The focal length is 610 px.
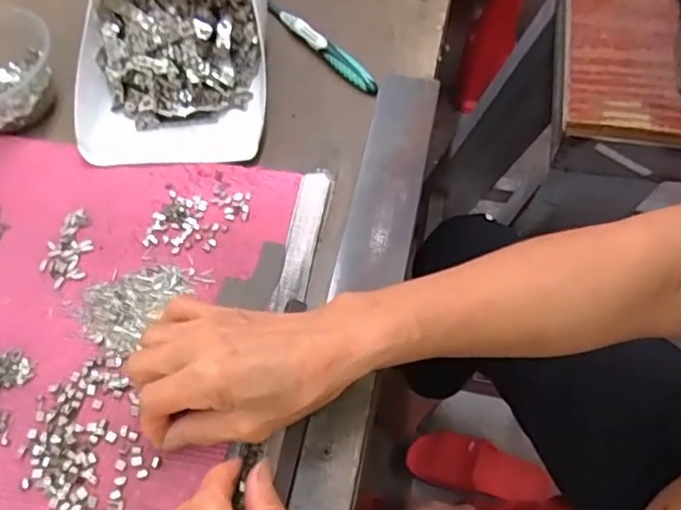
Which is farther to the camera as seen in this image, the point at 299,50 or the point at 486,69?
the point at 486,69

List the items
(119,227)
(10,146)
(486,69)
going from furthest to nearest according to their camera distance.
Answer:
1. (486,69)
2. (10,146)
3. (119,227)

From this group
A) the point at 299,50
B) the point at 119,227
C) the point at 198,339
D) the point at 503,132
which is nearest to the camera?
the point at 198,339

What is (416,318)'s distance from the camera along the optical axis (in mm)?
338

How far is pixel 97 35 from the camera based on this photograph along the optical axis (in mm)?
515

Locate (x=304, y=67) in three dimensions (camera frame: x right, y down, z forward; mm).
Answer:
(-33, -167, 549)

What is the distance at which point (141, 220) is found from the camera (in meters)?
0.45

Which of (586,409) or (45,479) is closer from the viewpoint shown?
(45,479)

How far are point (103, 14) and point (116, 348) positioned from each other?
30.0 cm

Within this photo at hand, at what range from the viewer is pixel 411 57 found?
1.790 ft

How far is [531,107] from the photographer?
0.91 metres

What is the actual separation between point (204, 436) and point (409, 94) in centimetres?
31.8

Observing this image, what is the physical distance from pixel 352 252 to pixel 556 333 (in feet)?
0.48

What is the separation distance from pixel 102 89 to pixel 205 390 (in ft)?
1.05

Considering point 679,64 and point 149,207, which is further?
point 679,64

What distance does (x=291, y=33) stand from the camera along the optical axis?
1.855 feet

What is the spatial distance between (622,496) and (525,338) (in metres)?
0.27

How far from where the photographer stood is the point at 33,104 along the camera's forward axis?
0.51 meters

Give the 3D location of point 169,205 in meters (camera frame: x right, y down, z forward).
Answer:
(-0.130, -0.037, 0.454)

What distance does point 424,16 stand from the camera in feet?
1.92

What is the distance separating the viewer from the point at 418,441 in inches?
40.64

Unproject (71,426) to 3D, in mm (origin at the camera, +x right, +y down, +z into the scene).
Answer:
(-168, 107, 365)

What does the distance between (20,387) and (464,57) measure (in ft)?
4.88
